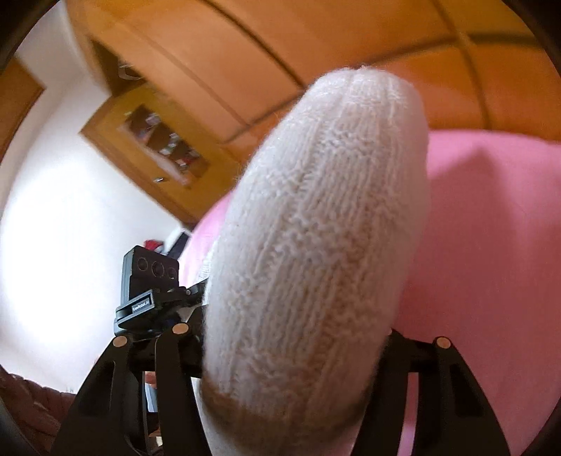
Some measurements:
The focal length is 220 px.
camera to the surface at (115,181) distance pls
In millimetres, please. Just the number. 1591
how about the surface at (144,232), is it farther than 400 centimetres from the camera no
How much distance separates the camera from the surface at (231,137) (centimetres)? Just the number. 92
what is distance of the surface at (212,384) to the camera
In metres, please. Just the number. 0.06
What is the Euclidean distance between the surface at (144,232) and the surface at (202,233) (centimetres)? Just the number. 155
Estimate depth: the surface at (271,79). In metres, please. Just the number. 0.46
